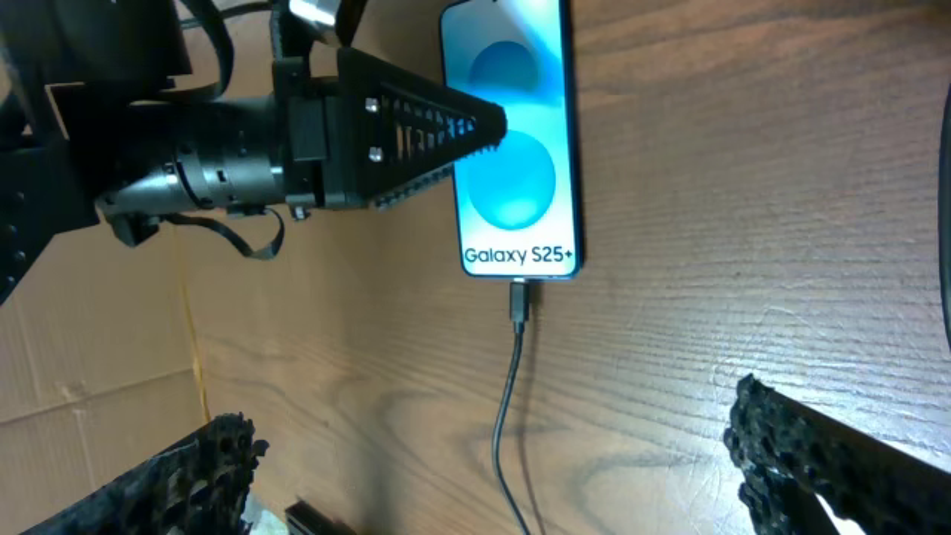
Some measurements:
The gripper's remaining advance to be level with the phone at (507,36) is 9 inches.
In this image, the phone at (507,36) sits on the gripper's right.
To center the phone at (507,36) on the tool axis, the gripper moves 1 inch to the right and 3 inches up.
